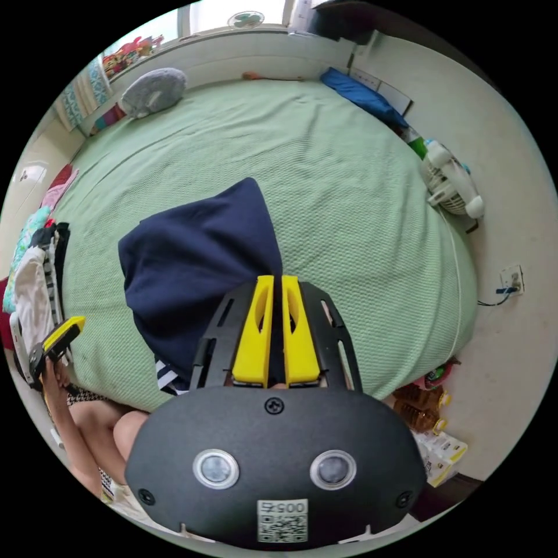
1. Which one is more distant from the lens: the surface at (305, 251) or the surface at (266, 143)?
the surface at (266, 143)
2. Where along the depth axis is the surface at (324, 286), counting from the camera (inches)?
approximately 9.4 inches
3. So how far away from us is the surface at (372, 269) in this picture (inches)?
approximately 9.7 inches
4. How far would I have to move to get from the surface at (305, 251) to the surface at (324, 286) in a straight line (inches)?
approximately 2.3 inches
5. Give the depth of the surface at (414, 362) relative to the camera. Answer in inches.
approximately 8.9 inches
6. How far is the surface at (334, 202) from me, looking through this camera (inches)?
approximately 10.5 inches
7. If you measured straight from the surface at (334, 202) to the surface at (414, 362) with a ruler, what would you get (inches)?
approximately 13.5 inches
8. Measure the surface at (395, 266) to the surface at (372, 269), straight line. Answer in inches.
approximately 2.2 inches
